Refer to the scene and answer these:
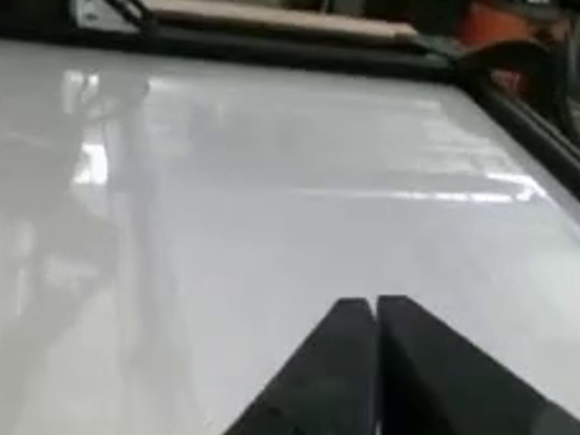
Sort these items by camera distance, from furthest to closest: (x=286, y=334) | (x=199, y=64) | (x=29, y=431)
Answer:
(x=199, y=64)
(x=286, y=334)
(x=29, y=431)

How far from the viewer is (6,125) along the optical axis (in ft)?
1.575

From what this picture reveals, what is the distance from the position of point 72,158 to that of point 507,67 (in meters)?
0.407

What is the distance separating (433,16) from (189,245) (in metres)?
2.772

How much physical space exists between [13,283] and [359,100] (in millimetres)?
347

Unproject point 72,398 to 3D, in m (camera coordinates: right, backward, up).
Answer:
(-0.080, -0.303, -0.066)

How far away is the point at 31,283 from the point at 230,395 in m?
0.104

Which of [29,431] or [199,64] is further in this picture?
[199,64]

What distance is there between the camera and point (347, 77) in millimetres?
671

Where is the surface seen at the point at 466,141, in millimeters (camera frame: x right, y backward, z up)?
(129, -600, 56)

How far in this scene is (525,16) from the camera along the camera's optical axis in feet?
9.991

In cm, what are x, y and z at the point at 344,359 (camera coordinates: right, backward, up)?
(0.6, -8.4, -1.4)

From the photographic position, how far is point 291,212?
18.03 inches

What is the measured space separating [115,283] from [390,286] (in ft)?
0.441

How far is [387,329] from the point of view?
0.308ft

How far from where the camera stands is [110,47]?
0.619 m

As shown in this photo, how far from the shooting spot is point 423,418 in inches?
3.11

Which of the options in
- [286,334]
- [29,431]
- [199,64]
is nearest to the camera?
[29,431]

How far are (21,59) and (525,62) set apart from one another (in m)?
0.416

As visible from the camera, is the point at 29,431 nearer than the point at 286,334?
Yes

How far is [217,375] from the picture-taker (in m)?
0.330

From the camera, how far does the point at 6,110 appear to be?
499mm
